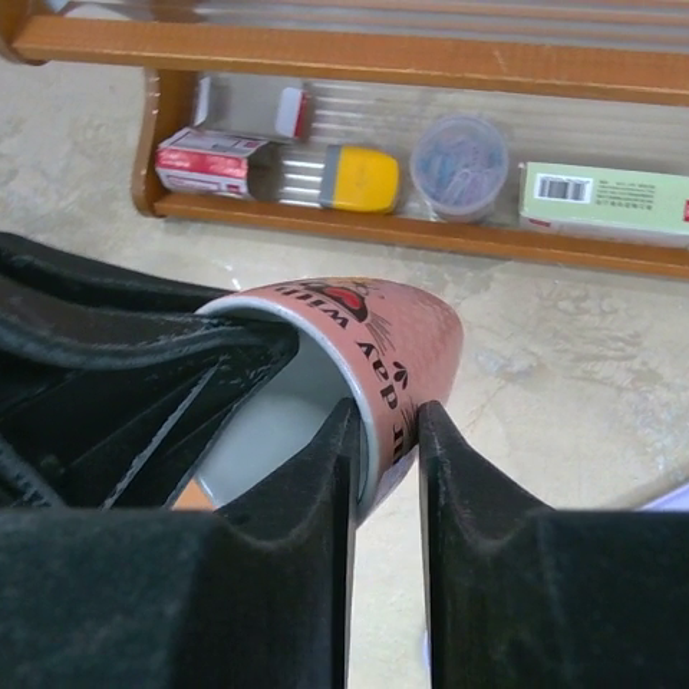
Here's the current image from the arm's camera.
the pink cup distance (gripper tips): 2 cm
